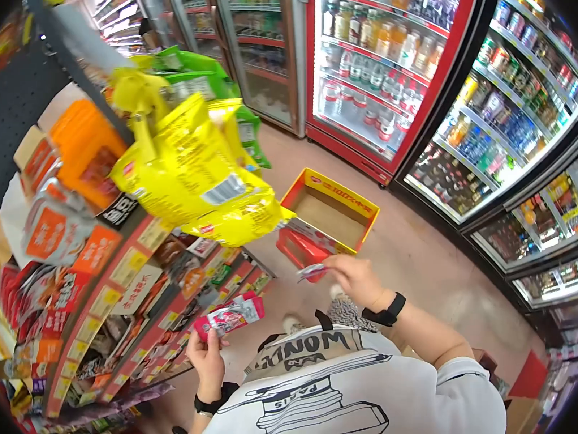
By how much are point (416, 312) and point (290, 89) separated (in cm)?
131.9

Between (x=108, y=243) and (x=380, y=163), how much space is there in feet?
4.59

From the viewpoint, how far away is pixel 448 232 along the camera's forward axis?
125.6 centimetres

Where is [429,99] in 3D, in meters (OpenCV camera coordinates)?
(0.611, -0.504, 0.717)

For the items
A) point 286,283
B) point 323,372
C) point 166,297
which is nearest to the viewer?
point 323,372

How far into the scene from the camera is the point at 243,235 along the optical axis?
0.28 meters

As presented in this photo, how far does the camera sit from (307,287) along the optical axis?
4.384ft

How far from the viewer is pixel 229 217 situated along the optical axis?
0.25 metres

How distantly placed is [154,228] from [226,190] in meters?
0.13

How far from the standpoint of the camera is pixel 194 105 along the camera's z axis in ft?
0.44

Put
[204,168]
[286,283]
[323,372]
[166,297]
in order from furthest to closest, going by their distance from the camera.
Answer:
1. [286,283]
2. [166,297]
3. [323,372]
4. [204,168]

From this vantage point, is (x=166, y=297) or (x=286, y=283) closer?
(x=166, y=297)

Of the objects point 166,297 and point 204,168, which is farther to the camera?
point 166,297

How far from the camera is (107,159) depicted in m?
0.15

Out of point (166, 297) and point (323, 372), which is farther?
point (166, 297)

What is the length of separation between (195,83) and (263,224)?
0.18 meters

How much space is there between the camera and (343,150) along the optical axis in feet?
4.68

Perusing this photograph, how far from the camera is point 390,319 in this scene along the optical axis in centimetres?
33.3

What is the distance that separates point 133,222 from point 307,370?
0.946 feet

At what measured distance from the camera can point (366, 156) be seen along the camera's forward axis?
1.34 meters

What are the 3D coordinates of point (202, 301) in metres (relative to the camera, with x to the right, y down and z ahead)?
(-0.257, 0.252, 0.591)

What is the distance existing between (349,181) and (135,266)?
1.54 meters

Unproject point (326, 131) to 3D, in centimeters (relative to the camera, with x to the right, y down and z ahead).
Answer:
(26.3, -58.8, 144.5)
